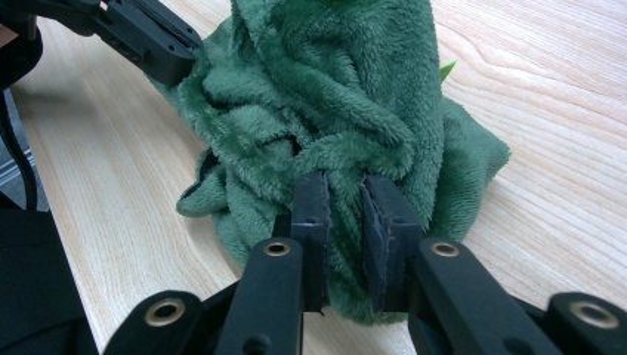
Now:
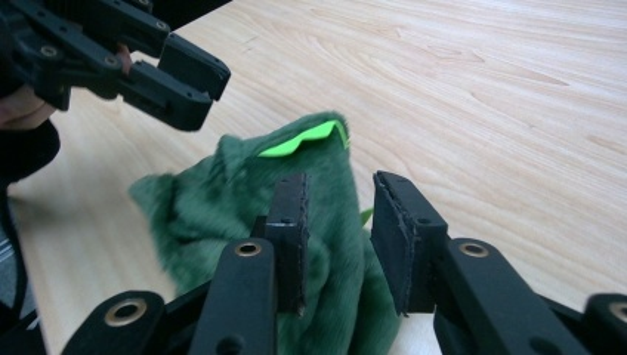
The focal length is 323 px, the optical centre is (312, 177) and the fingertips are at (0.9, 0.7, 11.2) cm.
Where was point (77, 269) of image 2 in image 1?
[93, 169]
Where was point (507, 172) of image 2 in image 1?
[609, 55]
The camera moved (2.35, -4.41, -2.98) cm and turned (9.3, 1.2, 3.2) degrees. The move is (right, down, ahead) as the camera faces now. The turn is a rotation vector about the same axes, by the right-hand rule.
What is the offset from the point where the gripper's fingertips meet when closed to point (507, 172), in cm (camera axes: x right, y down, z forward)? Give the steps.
Same point in image 1: (609, 55)
Lens distortion: small
Corrected for the turn = (609, 55) rotated by (-9.3, -1.2, -3.2) degrees = (577, 99)
Disparity in y = 99 − 172 = -73 px
Pixels from centre = 99 − 177 = -78 px
Depth = (focal length × move down − pixels from centre × move ahead) ÷ disparity = (323 × (-4.41) − (-78) × (-2.98)) ÷ (-73) = (-1424.43 − 232.44) ÷ (-73) = -1656.87 ÷ (-73) = 22.7 cm
Right of the camera ≈ 13.9 cm
Down from the camera ≈ -0.3 cm
From the fingertips = (right, down, depth) − fingertips = (13.9, -0.3, 22.7) − (0.9, 0.7, 11.2) = (13.0, -1.0, 11.5) cm
Would the fingertips close on that exact spot? no
